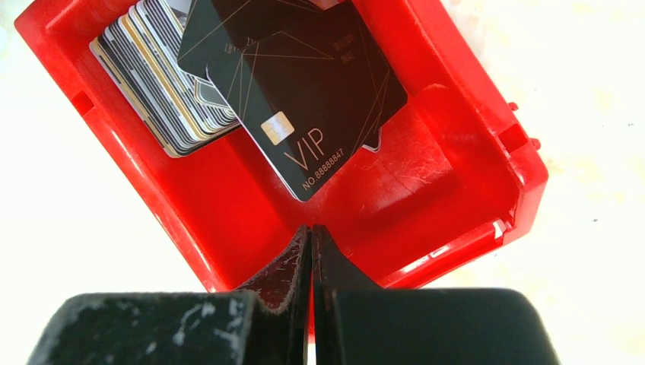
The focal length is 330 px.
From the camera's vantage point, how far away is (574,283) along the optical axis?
18.5 cm

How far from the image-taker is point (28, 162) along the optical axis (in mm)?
206

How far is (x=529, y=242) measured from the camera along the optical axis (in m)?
0.183

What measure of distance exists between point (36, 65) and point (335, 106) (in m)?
0.193

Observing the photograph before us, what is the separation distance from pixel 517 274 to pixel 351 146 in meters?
0.134

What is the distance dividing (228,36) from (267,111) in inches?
1.02

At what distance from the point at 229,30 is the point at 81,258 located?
0.648 feet

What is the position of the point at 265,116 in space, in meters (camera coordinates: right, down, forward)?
(-0.019, -0.022, 0.108)

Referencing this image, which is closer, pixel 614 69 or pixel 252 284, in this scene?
pixel 252 284

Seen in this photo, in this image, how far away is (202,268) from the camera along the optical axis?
0.441 feet

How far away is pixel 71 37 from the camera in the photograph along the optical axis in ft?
0.381

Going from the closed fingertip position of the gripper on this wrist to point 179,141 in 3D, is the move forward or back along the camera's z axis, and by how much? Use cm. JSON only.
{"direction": "back", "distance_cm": 2.9}

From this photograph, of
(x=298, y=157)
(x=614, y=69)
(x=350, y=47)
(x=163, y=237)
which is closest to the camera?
(x=298, y=157)

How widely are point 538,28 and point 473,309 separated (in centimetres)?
18.4

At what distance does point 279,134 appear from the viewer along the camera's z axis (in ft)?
0.360

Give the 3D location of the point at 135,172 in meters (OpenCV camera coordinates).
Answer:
(-0.070, -0.005, 0.122)

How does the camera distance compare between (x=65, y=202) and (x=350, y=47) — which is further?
(x=65, y=202)

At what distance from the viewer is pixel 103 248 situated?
0.212 m

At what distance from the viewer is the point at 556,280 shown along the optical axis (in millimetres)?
185

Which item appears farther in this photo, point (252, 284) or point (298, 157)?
point (298, 157)

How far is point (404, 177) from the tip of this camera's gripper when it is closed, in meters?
0.061

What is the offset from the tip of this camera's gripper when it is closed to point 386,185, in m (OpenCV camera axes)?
(0.039, -0.020, 0.032)

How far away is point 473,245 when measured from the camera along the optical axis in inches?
5.61

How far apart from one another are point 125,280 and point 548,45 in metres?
0.283

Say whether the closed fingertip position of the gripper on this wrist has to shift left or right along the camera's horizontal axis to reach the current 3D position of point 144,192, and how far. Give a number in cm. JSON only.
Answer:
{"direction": "left", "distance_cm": 6.4}

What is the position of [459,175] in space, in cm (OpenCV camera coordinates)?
(7.0, -0.5, 16.8)

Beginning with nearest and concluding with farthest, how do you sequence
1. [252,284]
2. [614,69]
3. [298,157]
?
[252,284] → [298,157] → [614,69]
